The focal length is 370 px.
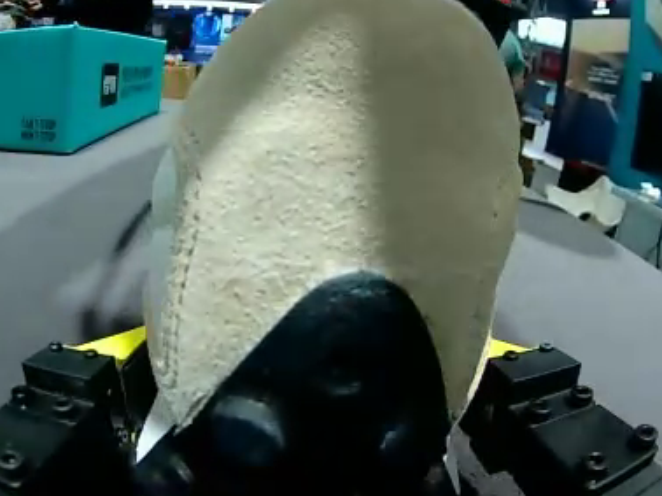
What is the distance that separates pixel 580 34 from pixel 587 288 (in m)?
4.357

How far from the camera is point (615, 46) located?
244.0 cm

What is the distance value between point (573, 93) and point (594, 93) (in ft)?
1.125

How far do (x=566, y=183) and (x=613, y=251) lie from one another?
3.412 metres

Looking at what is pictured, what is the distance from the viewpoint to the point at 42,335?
4.53 inches

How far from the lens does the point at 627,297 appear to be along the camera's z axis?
22.3 centimetres

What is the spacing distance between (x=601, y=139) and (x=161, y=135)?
3875mm

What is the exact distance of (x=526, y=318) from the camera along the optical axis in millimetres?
191

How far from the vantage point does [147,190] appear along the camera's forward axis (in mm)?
275

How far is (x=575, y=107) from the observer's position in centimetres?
317.1

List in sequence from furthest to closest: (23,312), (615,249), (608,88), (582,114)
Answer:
1. (582,114)
2. (608,88)
3. (615,249)
4. (23,312)

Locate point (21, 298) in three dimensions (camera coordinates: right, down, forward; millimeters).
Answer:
(-142, 30, 127)

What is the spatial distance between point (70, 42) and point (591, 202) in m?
2.445

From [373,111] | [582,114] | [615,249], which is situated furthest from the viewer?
[582,114]

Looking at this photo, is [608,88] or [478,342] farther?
[608,88]

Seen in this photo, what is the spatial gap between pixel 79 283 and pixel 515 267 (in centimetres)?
27.8

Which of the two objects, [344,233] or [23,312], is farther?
[23,312]

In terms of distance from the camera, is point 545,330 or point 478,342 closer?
point 478,342

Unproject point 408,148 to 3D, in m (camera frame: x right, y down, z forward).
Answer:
(0.013, -0.016, 0.057)

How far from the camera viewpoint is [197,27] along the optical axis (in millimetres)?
3647

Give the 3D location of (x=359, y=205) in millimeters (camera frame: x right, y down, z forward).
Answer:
(5, -7, 58)

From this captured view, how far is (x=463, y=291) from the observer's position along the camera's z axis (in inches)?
2.47

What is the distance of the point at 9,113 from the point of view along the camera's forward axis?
27.4cm
